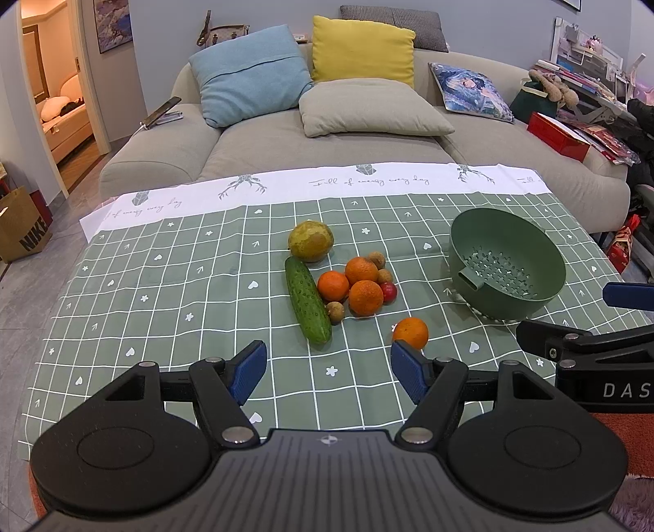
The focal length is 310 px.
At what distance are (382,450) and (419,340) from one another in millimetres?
306

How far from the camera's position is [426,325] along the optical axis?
357 mm

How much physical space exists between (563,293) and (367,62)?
1.087 metres

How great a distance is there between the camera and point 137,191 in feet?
2.299

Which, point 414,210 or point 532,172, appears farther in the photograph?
point 532,172

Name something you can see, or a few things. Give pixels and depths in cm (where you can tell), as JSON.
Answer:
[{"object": "yellow-green round fruit", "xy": [310, 240], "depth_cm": 44.1}, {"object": "lone orange", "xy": [410, 333]}, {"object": "green checked cloth", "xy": [163, 286], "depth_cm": 44.5}, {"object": "grey sofa", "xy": [328, 143], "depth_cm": 79.4}, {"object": "cucumber", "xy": [307, 305], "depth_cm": 37.6}, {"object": "empty green colander", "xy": [507, 262], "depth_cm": 46.5}]

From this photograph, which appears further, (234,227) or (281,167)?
(281,167)

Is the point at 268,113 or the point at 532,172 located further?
the point at 268,113

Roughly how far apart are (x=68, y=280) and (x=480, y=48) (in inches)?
77.59

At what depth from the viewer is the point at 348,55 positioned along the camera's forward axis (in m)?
0.994

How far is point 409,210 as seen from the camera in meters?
0.575

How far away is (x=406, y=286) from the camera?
437mm

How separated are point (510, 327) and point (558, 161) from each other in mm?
882

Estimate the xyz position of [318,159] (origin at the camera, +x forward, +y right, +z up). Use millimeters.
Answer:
(743, -24, 288)

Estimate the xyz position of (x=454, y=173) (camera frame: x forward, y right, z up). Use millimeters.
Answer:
(695, 321, 250)

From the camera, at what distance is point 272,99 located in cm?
98.6

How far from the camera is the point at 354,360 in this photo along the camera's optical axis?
14.05 inches

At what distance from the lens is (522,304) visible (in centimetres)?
32.2
